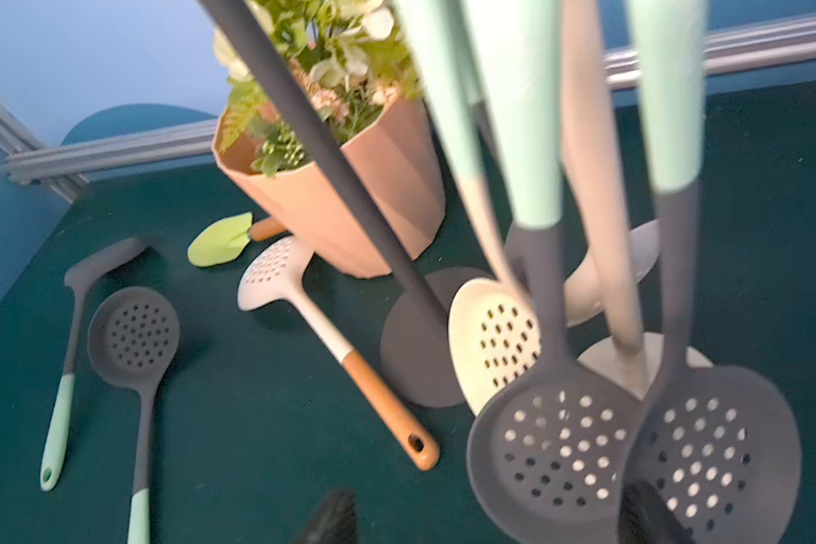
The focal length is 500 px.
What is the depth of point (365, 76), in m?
0.417
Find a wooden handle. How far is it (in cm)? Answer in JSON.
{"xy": [414, 439], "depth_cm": 42.8}
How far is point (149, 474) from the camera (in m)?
0.492
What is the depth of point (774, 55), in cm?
48.7
